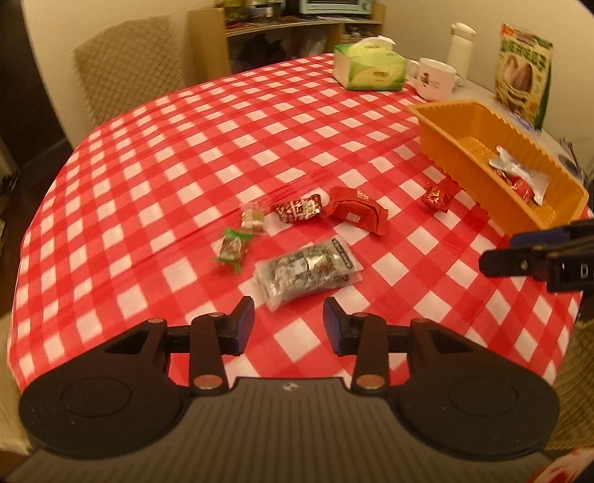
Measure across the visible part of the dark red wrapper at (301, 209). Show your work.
Actual size: about 4.6 cm
Edges: (278, 216), (321, 203)
Apparent size = sqrt((321 - 278)^2 + (216 - 203)^2) = 45 px
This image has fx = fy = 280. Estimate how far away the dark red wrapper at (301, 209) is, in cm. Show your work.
Depth = focal length * actual size / apparent size = 280 * 4.6 / 45 = 28.6 cm
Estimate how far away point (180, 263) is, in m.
0.255
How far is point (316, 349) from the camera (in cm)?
20.6
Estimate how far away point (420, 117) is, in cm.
30.8
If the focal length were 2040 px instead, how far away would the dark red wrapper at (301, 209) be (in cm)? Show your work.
Depth = focal length * actual size / apparent size = 2040 * 4.6 / 45 = 208.5 cm
